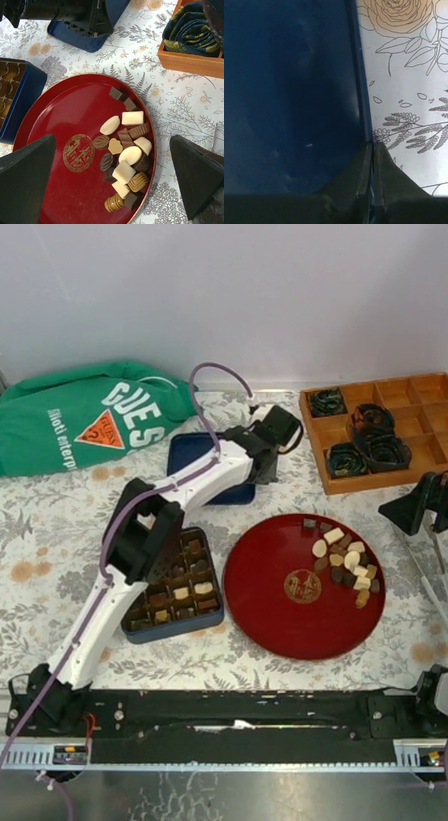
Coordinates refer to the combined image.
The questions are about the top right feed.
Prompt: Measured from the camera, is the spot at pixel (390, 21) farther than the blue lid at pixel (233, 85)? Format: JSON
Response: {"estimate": false}

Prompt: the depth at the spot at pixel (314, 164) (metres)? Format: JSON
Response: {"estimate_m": 0.163}

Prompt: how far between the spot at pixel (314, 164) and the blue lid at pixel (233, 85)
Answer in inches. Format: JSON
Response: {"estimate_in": 2.6}

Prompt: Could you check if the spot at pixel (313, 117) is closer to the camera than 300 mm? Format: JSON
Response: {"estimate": true}

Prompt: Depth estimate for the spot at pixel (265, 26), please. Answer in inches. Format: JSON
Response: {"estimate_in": 6.0}

